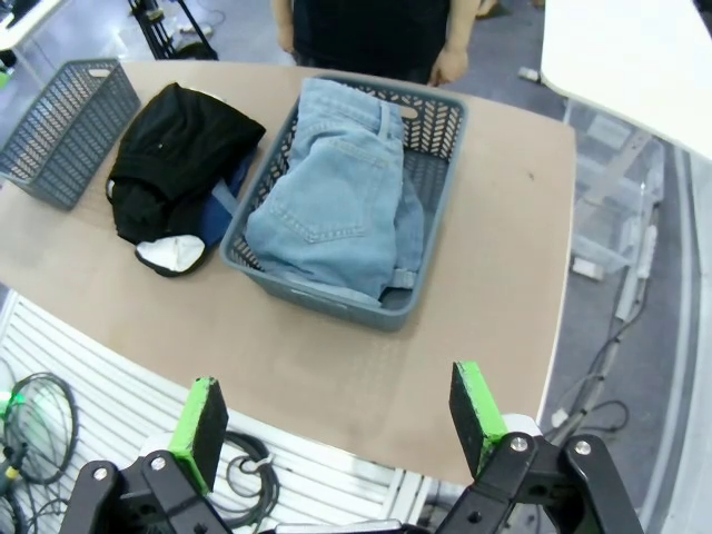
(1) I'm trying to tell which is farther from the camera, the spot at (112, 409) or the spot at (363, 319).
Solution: the spot at (112, 409)
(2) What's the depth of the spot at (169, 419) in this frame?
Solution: about 24.7 inches
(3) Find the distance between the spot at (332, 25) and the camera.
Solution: about 28.9 inches
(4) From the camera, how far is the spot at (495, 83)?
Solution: about 70.8 inches
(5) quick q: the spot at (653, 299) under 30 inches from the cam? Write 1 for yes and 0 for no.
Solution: 0
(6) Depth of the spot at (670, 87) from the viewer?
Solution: about 25.7 inches
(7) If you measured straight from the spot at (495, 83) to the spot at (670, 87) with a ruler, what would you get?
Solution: about 49.7 inches
